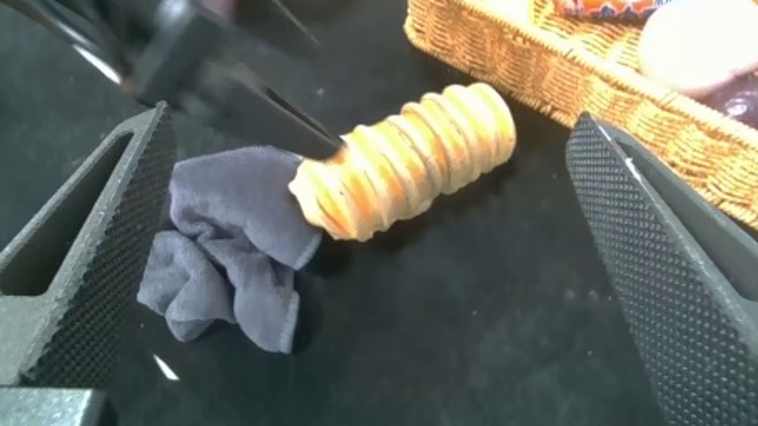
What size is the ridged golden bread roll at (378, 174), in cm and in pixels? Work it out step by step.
Physical size: about 13.7 cm
Edge pixels: (302, 213), (508, 110)
Size in the image = sqrt((508 - 302)^2 + (213 - 110)^2) = 230 px
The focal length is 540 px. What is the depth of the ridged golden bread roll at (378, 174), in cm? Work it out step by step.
Depth = focal length * physical size / size in the image = 540 * 13.7 / 230 = 32.2 cm
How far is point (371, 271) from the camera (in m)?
0.324
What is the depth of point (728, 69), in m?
0.309
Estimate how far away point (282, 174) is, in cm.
31.6
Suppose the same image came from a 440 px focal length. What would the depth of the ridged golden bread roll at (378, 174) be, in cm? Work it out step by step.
Depth = focal length * physical size / size in the image = 440 * 13.7 / 230 = 26.2 cm
